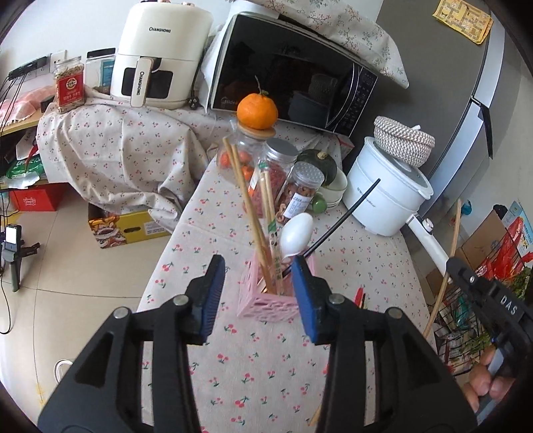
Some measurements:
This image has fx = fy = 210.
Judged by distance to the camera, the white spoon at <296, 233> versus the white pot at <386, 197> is closer.
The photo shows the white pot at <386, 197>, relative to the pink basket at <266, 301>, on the right.
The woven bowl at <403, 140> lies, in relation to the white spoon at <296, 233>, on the right side of it in the image.
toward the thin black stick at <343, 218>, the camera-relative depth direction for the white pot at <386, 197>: closer
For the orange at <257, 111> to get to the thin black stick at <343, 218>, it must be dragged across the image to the right.
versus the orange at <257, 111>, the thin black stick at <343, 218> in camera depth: closer
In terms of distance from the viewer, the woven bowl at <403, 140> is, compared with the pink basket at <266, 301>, farther.
